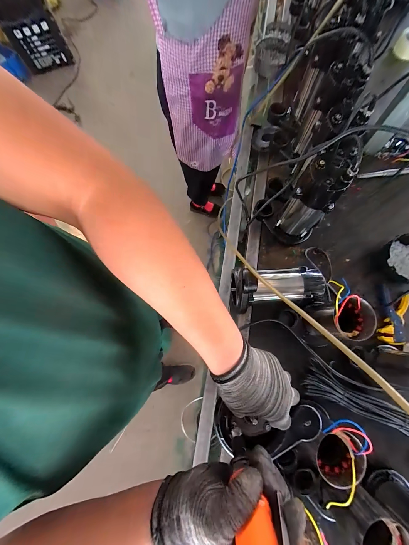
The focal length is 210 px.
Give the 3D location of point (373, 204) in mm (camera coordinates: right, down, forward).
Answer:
(554, -214, 670)

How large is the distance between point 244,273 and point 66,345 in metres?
0.348

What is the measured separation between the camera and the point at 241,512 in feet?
0.575

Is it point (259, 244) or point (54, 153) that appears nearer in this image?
point (54, 153)

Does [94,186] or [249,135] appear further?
[249,135]

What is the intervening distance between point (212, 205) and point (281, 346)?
3.731ft

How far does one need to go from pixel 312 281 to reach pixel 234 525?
19.12 inches

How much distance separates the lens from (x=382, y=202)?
0.668 meters

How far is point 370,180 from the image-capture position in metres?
0.683

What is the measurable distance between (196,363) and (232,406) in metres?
1.111

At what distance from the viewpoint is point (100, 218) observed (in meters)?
0.207

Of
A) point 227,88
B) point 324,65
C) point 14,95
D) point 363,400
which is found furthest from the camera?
point 227,88

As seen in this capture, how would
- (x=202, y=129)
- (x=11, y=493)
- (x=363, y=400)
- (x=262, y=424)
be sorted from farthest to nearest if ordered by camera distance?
(x=202, y=129)
(x=363, y=400)
(x=262, y=424)
(x=11, y=493)

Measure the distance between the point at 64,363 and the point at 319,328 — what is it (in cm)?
32.6

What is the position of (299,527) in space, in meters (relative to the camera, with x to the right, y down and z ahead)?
(0.086, 0.229, 0.170)

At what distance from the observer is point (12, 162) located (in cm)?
17.3

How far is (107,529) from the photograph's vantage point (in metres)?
0.229

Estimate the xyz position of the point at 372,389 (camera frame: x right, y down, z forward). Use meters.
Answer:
(0.431, 0.302, 0.495)

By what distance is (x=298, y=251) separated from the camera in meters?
0.653

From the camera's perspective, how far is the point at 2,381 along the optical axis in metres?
0.178

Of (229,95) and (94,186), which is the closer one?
(94,186)

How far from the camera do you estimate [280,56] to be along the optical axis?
786 millimetres

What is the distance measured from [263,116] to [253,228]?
37.8 centimetres
